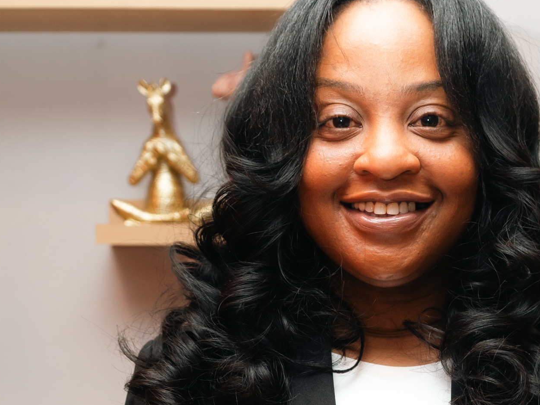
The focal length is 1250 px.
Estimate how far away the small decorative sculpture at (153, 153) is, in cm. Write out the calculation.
Edge pixels: (166, 79), (146, 222)
Real size ≈ 18.9 cm
Size in the image = √((166 - 146)² + (222 - 79)²) = 144 px
Distance from the camera = focal length × real size / size in the image = 1250 × 18.9 / 144 = 164.1 cm
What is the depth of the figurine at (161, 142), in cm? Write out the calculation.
Edge pixels: (152, 82), (157, 222)
Real size ≈ 18.2 cm
Size in the image = √((157 - 152)² + (222 - 82)²) = 140 px
Distance from the camera = focal length × real size / size in the image = 1250 × 18.2 / 140 = 162.5 cm
